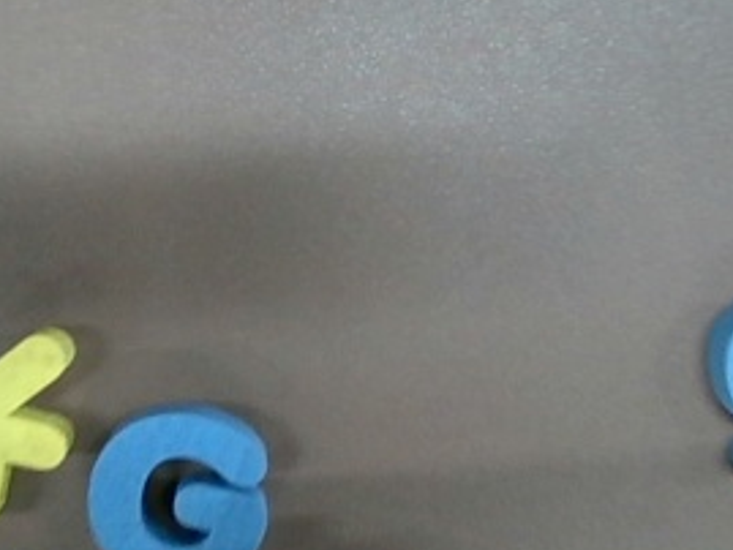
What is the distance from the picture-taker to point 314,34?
0.178 meters

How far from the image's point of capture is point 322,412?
0.186 m

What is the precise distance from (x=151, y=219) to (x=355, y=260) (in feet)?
0.118

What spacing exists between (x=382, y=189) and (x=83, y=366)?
61 millimetres

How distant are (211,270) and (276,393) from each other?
24mm

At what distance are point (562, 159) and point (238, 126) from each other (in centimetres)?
5.6

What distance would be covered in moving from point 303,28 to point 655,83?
0.061m

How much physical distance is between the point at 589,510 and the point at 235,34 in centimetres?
10.4

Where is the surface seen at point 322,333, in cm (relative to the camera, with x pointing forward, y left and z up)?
(18.5, 0.8, -1.0)

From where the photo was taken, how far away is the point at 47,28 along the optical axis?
0.572 feet

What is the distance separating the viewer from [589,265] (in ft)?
0.612

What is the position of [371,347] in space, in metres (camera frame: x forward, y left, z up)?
(0.186, -0.001, -0.012)

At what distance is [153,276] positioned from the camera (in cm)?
18.1

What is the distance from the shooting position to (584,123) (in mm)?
183

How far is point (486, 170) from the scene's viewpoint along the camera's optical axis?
0.183 meters

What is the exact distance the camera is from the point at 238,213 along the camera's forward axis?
0.181m

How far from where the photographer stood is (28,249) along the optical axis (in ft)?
0.587

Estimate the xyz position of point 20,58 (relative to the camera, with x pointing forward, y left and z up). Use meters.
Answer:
(0.175, 0.059, 0.037)
